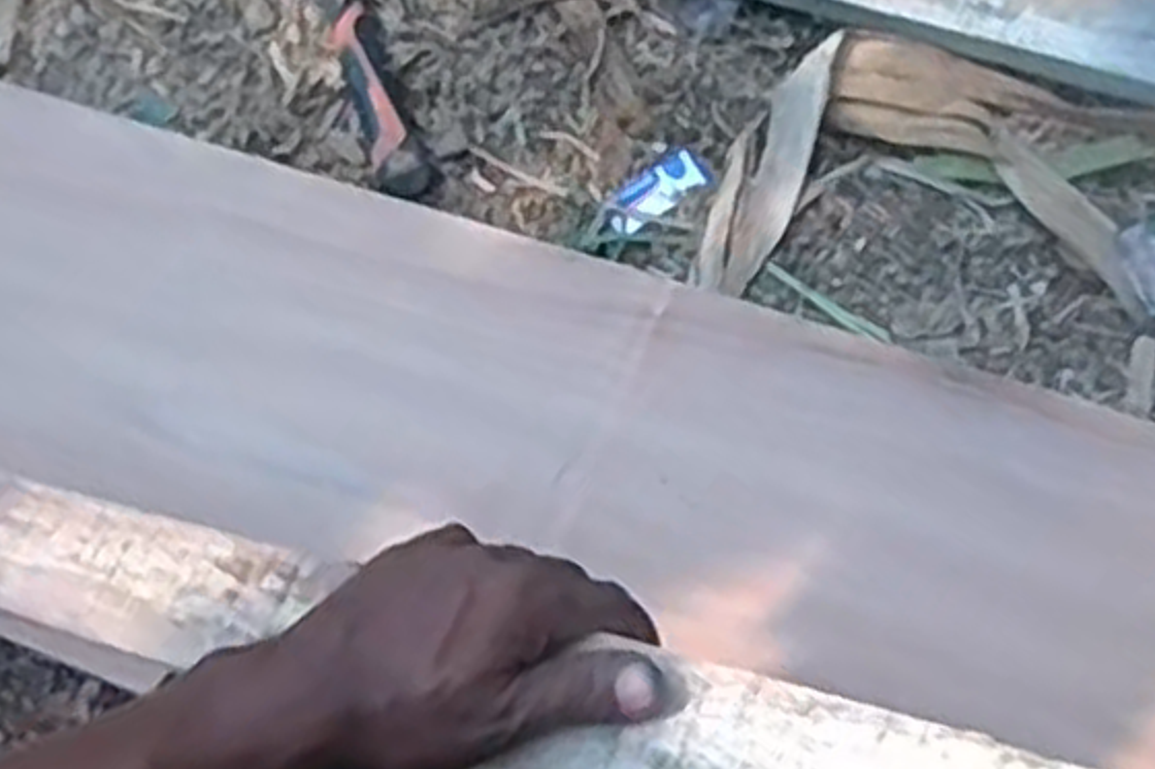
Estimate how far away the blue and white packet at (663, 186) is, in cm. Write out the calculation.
Edges: (606, 226), (702, 159)
Real size ~ 7.8 cm
Size in the image = sqrt((702 - 606)**2 + (226 - 159)**2) = 117 px
Focal length ~ 1370 px
Distance from the camera = focal length * real size / size in the image = 1370 * 7.8 / 117 = 91.3 cm
